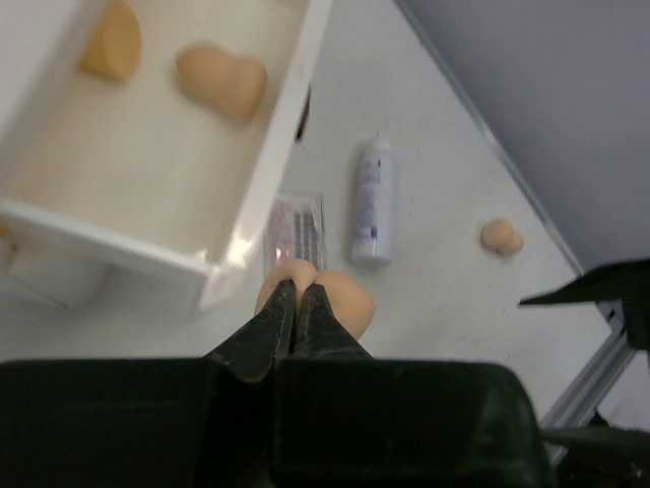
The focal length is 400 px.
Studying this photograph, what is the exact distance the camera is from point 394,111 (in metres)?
0.562

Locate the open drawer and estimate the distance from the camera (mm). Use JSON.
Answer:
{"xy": [266, 172], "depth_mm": 209}

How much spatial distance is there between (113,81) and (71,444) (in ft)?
0.917

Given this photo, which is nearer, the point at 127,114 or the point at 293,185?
the point at 127,114

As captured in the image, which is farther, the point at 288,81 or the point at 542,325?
the point at 542,325

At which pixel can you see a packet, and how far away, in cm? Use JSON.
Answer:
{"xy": [295, 228], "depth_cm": 45.4}

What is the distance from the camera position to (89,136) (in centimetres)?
24.1

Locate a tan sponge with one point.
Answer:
[345,301]

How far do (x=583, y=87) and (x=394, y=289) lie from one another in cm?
35.8

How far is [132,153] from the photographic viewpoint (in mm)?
249

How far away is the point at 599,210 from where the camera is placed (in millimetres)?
563

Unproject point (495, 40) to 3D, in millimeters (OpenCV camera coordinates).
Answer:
(252, -295, 560)

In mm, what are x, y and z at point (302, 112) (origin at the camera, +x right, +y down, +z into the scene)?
(-9, -80, 234)

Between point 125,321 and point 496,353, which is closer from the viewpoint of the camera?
point 125,321

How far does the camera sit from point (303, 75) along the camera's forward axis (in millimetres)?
235

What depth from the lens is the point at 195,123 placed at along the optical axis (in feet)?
0.874

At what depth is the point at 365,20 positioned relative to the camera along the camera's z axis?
1.953 ft

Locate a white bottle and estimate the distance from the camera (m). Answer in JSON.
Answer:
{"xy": [373, 202], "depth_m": 0.454}

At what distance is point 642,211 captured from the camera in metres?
0.525

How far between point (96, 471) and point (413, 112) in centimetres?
60.6

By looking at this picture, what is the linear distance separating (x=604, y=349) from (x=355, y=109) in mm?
502
